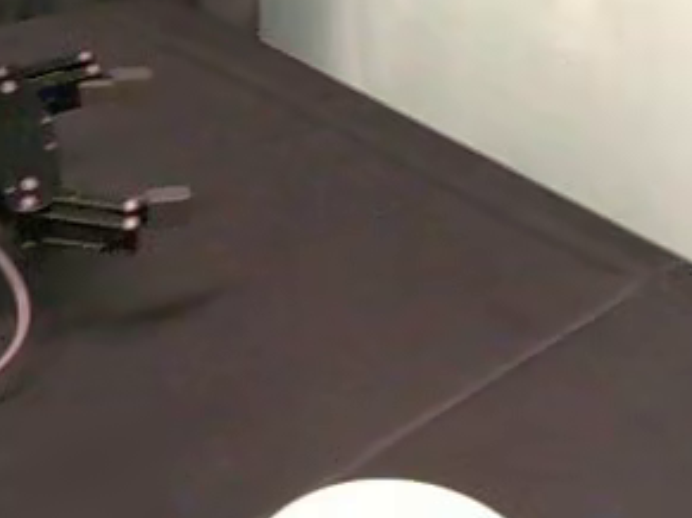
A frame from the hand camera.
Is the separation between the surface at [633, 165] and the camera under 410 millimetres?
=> no
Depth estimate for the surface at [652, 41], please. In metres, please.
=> 0.836 metres
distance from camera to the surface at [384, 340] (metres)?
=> 0.479 metres
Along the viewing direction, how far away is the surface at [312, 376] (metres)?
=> 0.454 metres
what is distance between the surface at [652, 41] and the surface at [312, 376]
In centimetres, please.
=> 53.1 centimetres
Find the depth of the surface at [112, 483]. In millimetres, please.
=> 391 millimetres
